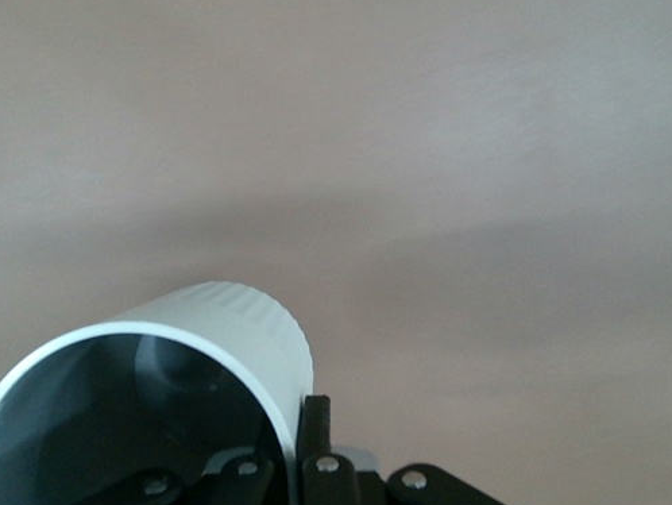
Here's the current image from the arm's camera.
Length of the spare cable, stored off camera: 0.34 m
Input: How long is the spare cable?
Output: The spare cable is 0.34 m long.
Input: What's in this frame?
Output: A white cylindrical container with a ridged end sits at the lower left with black gripper fingers at its rim, against a plain beige-grey surface.
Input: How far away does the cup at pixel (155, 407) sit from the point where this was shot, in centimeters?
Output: 21.0 centimeters
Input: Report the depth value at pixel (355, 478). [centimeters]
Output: 11.5 centimeters
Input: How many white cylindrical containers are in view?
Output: Just one
